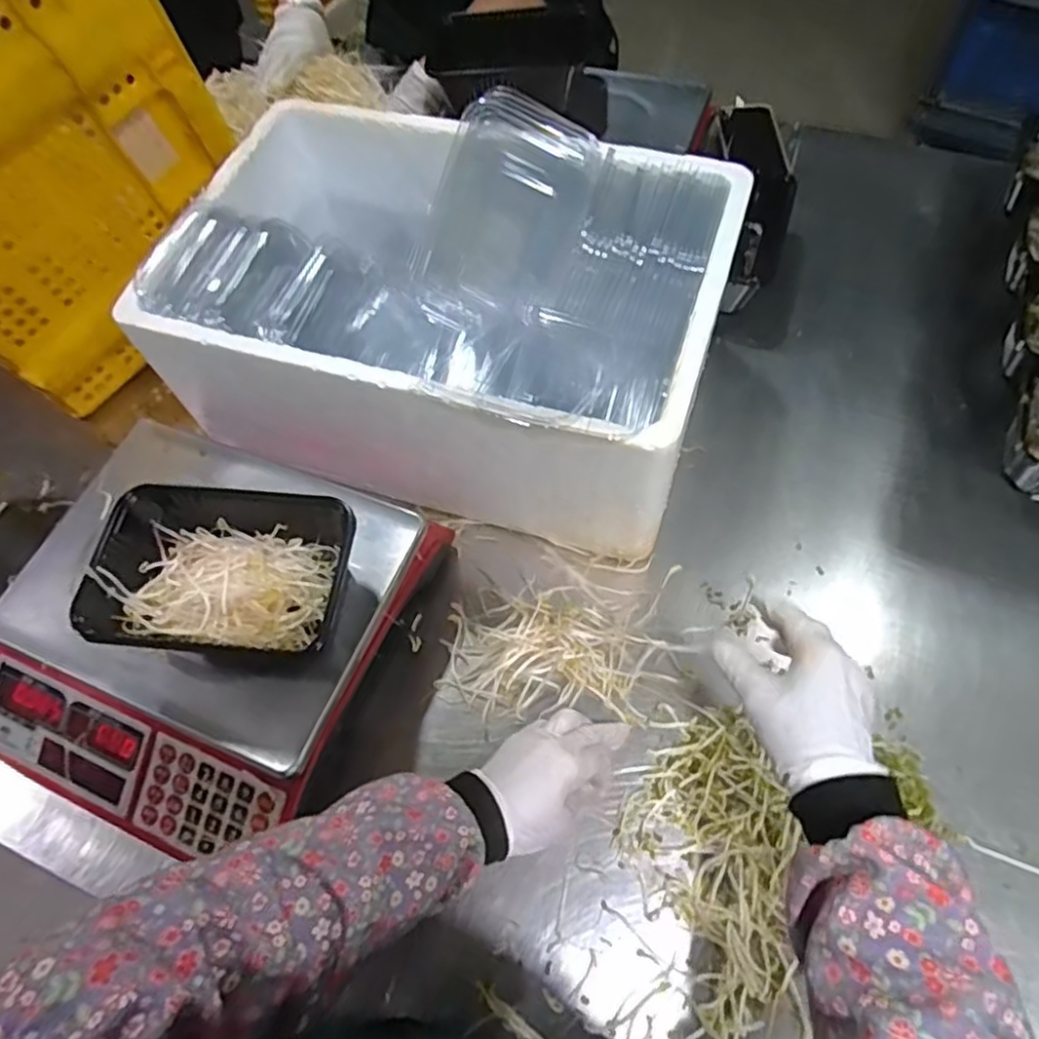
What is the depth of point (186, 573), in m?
0.474
